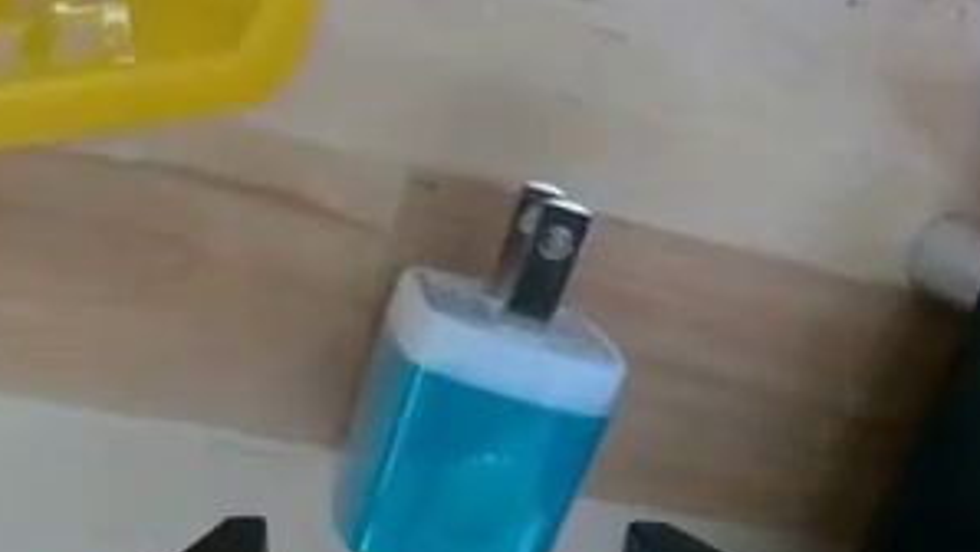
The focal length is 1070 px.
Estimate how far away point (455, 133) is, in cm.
14.4
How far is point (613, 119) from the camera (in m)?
0.145
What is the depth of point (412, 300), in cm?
13.1
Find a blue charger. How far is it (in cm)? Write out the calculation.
Location: (494, 376)
Edge pixels: (375, 348), (610, 423)
Span in pixels = √((610 - 375)² + (423 - 348)²) = 247 px
Real span ≈ 2.9 cm
Depth = focal length · real span / span in pixels = 1070 · 2.9 / 247 = 12.6 cm
